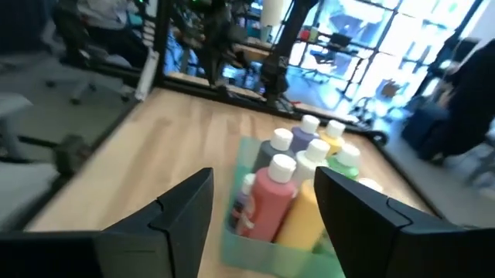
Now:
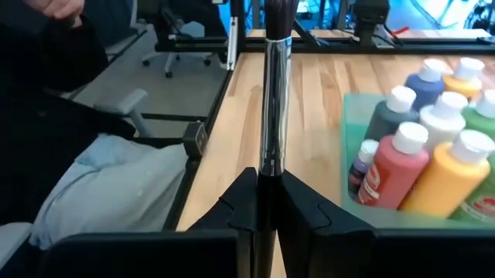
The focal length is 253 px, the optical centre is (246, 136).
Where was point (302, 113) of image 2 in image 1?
[202, 151]
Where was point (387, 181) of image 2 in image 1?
[260, 209]
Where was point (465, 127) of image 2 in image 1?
hidden
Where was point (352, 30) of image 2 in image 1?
[261, 93]
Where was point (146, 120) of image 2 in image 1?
[25, 144]
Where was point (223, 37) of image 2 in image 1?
[140, 69]
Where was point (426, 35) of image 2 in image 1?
[315, 110]
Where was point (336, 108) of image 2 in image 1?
[235, 151]
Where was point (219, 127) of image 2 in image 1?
[108, 148]
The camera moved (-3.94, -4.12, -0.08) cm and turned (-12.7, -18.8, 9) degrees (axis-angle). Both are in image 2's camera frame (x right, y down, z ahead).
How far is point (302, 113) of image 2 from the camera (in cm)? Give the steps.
Match in image 1: (202, 151)
Lens distortion: small
Corrected for the turn = (202, 151) rotated by (12.7, 18.8, -9) degrees = (284, 94)
Disparity in y = 94 - 113 = -19 px
Pixels from centre = 94 - 136 = -42 px
Depth = (focal length * move down - pixels from centre * move ahead) / disparity = (253 * (-4.12) - (-42) * (-0.08)) / (-19) = (-1042.36 - 3.36) / (-19) = -1045.72 / (-19) = 55.0 cm
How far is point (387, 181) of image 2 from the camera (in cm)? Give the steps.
Match in image 1: (260, 209)
Lens distortion: small
Corrected for the turn = (260, 209) rotated by (12.7, 18.8, -9) degrees = (353, 144)
Disparity in y = 144 - 181 = -37 px
Pixels from centre = 144 - 136 = 8 px
Depth = (focal length * move down - pixels from centre * move ahead) / disparity = (253 * (-4.12) - 8 * (-0.08)) / (-37) = (-1042.36 - (-0.64)) / (-37) = -1041.72 / (-37) = 28.2 cm
